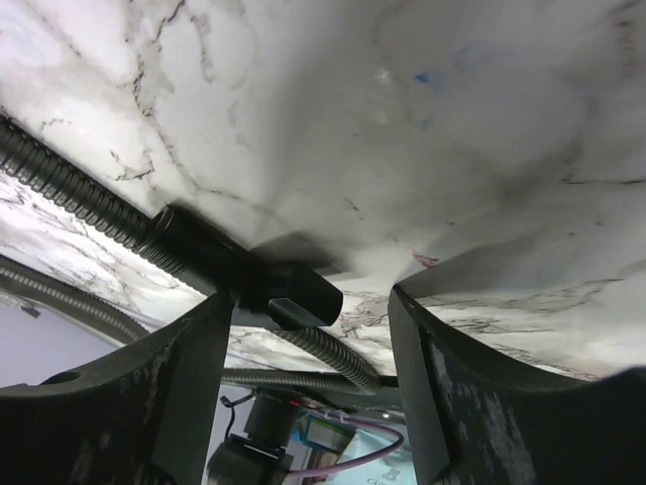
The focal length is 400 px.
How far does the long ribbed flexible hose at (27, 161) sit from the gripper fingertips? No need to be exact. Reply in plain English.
About 11 centimeters from the long ribbed flexible hose at (27, 161).

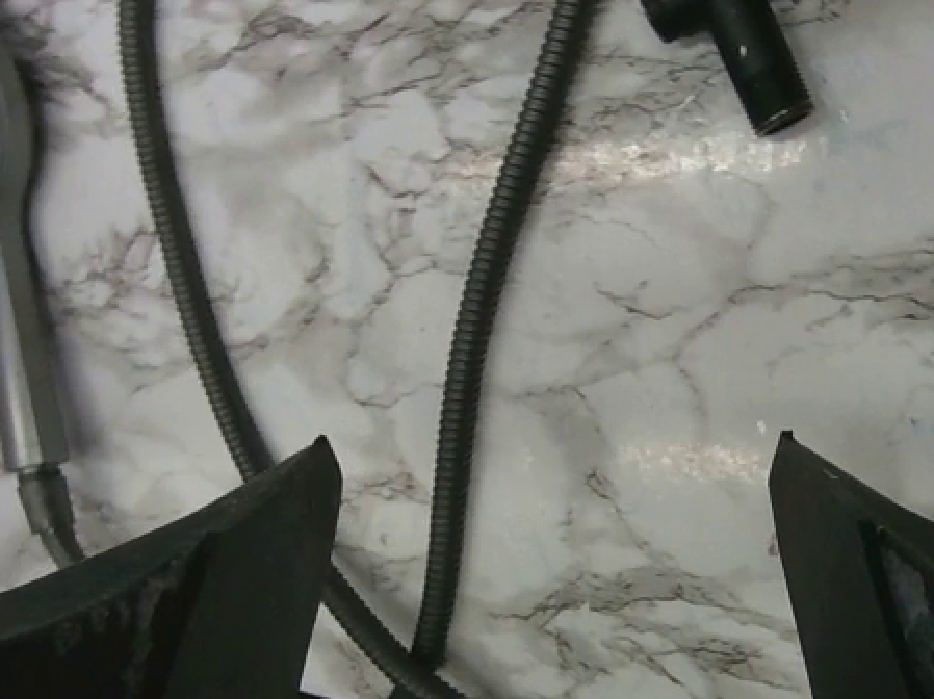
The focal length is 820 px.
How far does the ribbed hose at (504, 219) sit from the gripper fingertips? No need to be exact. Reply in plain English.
About 17 centimeters from the ribbed hose at (504, 219).

